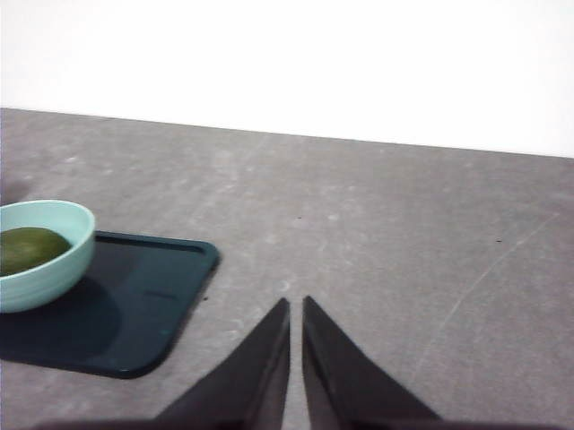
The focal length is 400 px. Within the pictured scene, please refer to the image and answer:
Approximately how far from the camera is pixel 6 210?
1.217 ft

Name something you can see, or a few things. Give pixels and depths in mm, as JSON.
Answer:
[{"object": "black tray", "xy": [153, 305], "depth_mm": 349}, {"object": "bowl", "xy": [63, 260], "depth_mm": 313}]

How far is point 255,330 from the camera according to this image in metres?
0.100

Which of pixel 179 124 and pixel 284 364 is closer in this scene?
pixel 284 364

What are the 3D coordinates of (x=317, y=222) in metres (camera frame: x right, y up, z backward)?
(0.027, -0.011, -0.483)

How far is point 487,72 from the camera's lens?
2.086 ft

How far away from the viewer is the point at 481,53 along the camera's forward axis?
62.5cm

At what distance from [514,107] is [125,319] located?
0.641m

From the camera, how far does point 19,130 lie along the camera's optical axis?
2.384 feet

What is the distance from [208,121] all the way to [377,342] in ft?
1.875

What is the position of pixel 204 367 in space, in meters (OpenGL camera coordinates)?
(-0.066, -0.114, -0.300)

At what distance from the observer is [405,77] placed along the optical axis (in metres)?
0.662

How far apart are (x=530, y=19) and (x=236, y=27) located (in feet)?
1.476

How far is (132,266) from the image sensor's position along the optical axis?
395mm

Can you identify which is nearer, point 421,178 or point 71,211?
point 71,211

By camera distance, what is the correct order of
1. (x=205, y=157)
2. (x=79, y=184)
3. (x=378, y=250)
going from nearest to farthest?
(x=378, y=250), (x=79, y=184), (x=205, y=157)

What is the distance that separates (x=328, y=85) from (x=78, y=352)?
551 millimetres

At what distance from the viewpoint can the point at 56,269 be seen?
0.311 m
